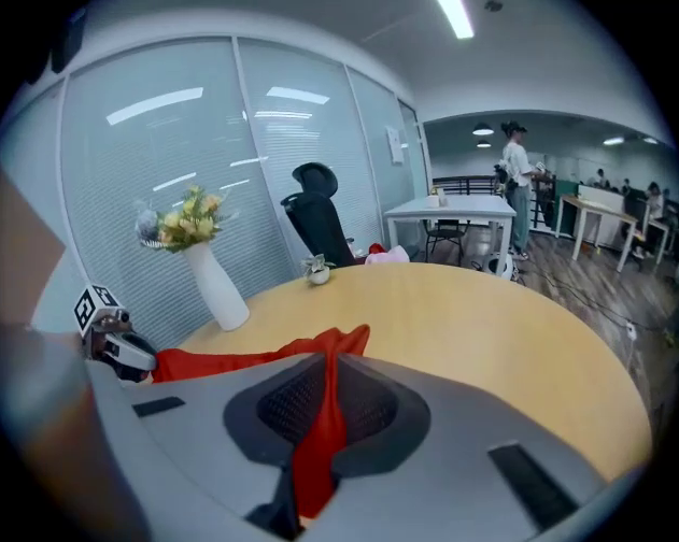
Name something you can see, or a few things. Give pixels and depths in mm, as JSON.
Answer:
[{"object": "black office chair", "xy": [316, 216], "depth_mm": 642}]

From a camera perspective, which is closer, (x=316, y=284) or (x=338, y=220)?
(x=316, y=284)

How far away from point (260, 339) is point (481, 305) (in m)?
0.467

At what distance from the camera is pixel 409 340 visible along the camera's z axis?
247 mm

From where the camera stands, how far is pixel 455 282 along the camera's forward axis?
1.130 ft

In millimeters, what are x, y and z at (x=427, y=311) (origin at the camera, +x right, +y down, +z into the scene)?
(173, 78, 292)

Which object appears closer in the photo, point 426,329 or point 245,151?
point 426,329

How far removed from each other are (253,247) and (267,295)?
0.485 m

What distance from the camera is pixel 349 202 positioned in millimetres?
1342

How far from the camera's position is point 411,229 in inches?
85.57

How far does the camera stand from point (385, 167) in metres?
1.642

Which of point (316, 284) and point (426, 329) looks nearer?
point (426, 329)

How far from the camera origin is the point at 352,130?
47.88 inches

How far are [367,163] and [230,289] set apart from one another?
63.78 inches

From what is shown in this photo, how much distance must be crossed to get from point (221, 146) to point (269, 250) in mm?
655

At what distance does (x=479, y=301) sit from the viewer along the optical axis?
268 millimetres

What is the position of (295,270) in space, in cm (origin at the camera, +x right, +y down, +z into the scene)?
(-29.8, -0.4, 107.3)

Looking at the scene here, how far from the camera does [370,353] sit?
244 mm
